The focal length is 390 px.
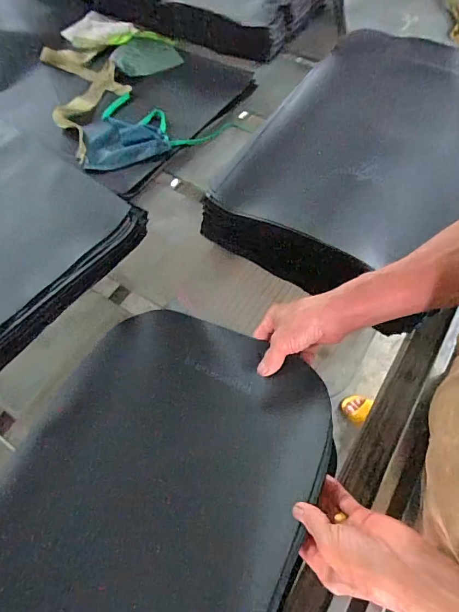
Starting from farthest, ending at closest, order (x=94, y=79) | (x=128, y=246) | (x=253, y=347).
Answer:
(x=94, y=79) > (x=128, y=246) > (x=253, y=347)

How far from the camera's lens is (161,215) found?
0.634 metres

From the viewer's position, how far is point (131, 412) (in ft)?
1.599

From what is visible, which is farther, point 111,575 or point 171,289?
point 171,289

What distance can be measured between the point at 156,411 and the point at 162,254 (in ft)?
0.791

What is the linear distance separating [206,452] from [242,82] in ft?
2.335

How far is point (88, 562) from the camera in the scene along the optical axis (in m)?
0.404

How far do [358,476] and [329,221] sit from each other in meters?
0.383

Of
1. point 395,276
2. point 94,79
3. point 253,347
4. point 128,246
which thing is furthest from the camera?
point 94,79

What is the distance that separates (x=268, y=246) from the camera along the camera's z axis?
0.526m

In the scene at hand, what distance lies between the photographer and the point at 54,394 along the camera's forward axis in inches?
19.63

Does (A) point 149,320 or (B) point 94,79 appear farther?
(B) point 94,79

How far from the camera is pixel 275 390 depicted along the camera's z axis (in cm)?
45.8

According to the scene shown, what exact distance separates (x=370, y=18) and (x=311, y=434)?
33.23 inches

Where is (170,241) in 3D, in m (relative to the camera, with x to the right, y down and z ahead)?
(-0.093, -0.102, 0.617)

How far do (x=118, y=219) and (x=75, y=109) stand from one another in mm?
349

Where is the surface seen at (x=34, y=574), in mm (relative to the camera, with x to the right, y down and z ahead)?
(-198, 273, 397)

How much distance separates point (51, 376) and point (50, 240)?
0.212 m

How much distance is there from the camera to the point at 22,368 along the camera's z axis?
1.701 ft

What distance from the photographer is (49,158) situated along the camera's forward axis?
0.629m

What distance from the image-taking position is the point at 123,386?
1.644 feet

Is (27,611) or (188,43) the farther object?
(188,43)

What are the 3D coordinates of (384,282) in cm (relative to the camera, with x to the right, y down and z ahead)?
(15.1, -2.3, 38.1)
